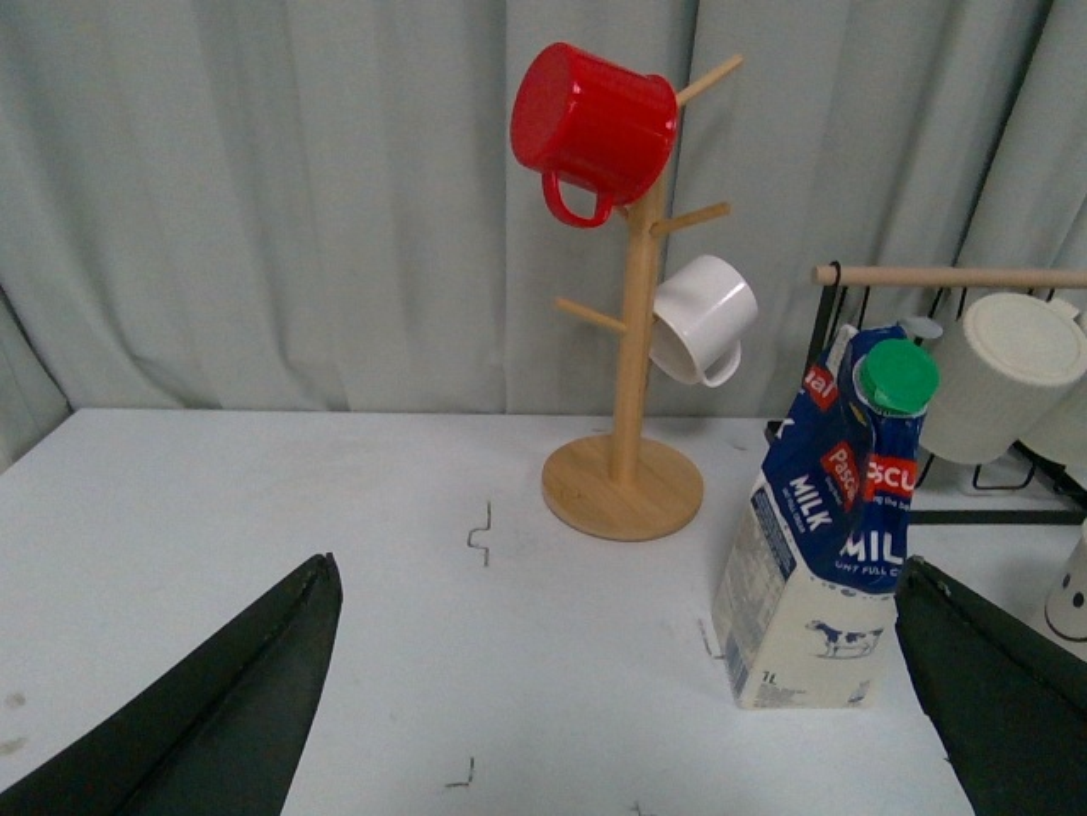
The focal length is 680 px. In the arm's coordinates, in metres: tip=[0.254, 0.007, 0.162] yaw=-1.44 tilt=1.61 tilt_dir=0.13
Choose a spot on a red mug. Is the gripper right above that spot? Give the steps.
Red mug: at (595, 123)
Where the gripper would land: below the image
Gap right in the image ≈ 0.016 m
Gap up in the image ≈ 0.291 m
Image right, in the arm's axes = (cos(yaw), sin(yaw)) = (cos(-1.44), sin(-1.44)) = (0.130, -0.991)
Image up, in the arm's axes = (-sin(yaw), cos(yaw)) = (0.991, 0.130)
Move = gap right × image right + gap up × image up = 0.016 × (0.130, -0.991) + 0.291 × (0.991, 0.130) = (0.290, 0.022) m
Goal = tip + move = (0.254, 0.007) + (0.290, 0.022) = (0.544, 0.029) m
Distance to move = √(0.290² + 0.022²) = 0.291 m
Lined up (within 0.02 m)? 0.291 ≥ 0.02, so no
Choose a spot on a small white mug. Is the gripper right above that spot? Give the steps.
Small white mug: at (704, 306)
Where the gripper would land: below the image
Gap right in the image ≈ 0.102 m
Gap up in the image ≈ 0.356 m
Image right, in the arm's axes = (cos(yaw), sin(yaw)) = (cos(-1.44), sin(-1.44)) = (0.130, -0.991)
Image up, in the arm's axes = (-sin(yaw), cos(yaw)) = (0.991, 0.130)
Move = gap right × image right + gap up × image up = 0.102 × (0.130, -0.991) + 0.356 × (0.991, 0.130) = (0.366, -0.055) m
Goal = tip + move = (0.254, 0.007) + (0.366, -0.055) = (0.620, -0.048) m
Distance to move = √(0.366² + (-0.055)²) = 0.370 m
Lined up (within 0.02 m)? 0.370 ≥ 0.02, so no
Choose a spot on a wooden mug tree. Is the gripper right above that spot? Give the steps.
Wooden mug tree: at (620, 485)
Where the gripper would land: below the image
Gap right in the image ≈ 0.058 m
Gap up in the image ≈ 0.352 m
Image right, in the arm's axes = (cos(yaw), sin(yaw)) = (cos(-1.44), sin(-1.44)) = (0.130, -0.991)
Image up, in the arm's axes = (-sin(yaw), cos(yaw)) = (0.991, 0.130)
Move = gap right × image right + gap up × image up = 0.058 × (0.130, -0.991) + 0.352 × (0.991, 0.130) = (0.356, -0.012) m
Goal = tip + move = (0.254, 0.007) + (0.356, -0.012) = (0.610, -0.005) m
Distance to move = √(0.356² + (-0.012)²) = 0.356 m
Lined up (within 0.02 m)? 0.356 ≥ 0.02, so no
